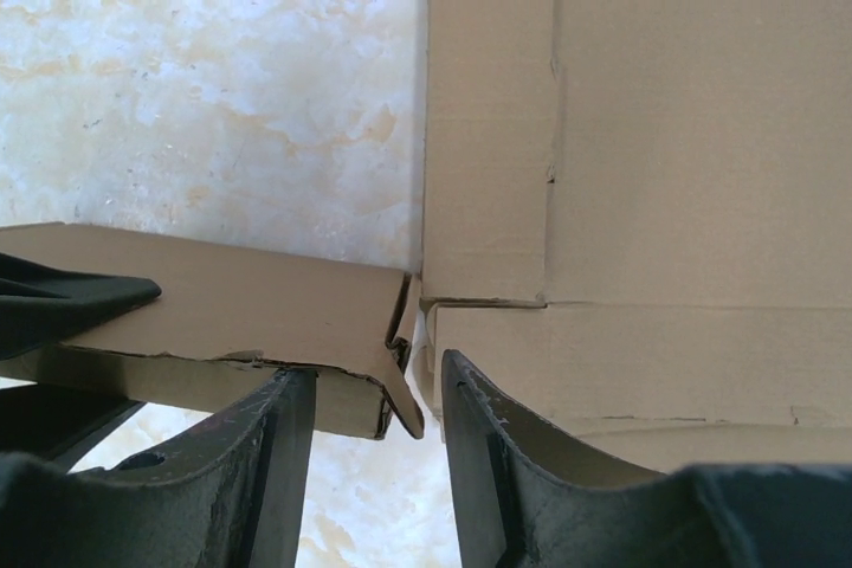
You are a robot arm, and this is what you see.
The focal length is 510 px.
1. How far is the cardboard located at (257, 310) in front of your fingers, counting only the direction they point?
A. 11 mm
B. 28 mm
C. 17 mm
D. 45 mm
B.
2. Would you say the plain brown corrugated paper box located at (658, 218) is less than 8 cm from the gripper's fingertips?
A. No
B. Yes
A.
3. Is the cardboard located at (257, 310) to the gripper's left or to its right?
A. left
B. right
A.
